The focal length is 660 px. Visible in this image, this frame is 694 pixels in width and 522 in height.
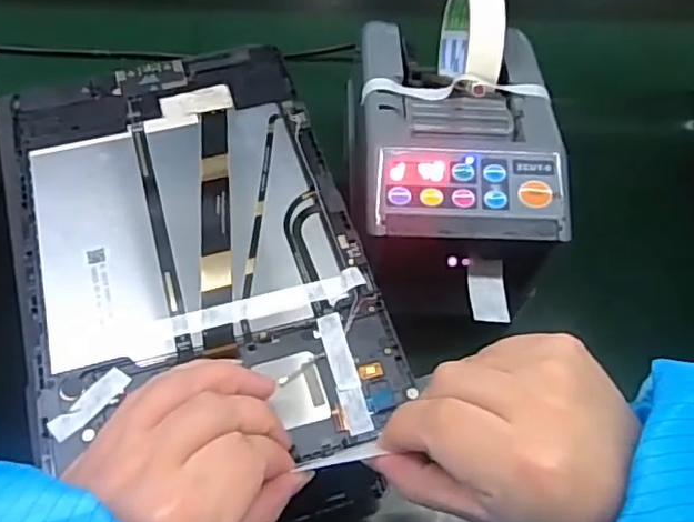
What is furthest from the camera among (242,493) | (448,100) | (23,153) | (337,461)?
(448,100)

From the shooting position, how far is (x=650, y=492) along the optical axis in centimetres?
22.0

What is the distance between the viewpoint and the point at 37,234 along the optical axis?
0.313m

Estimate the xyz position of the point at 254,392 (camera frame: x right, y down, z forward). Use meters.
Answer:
(-0.035, 0.050, 0.251)

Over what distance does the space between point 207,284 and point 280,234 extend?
4.3cm

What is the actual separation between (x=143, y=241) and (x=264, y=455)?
0.135 metres

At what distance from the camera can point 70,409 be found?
263mm

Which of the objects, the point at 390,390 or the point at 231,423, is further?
the point at 390,390

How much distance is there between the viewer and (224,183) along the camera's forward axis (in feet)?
1.101

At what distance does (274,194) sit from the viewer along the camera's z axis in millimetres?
332

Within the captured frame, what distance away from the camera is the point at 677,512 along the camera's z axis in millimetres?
221

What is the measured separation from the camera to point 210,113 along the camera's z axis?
0.360m

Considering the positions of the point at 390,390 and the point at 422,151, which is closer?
the point at 390,390

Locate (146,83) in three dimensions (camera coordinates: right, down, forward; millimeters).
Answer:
(-111, -98, 365)

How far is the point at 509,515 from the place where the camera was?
0.218 m

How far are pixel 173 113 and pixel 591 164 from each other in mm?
416

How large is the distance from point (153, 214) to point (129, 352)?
0.242ft

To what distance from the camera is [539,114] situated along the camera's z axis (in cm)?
38.0

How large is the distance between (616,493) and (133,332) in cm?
20.0

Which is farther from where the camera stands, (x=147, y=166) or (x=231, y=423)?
(x=147, y=166)

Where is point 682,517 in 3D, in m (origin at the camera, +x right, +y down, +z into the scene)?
(0.112, 0.085, 0.222)

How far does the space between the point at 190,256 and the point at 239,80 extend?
117mm

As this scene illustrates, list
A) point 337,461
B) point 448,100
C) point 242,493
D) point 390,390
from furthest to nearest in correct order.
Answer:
1. point 448,100
2. point 390,390
3. point 337,461
4. point 242,493
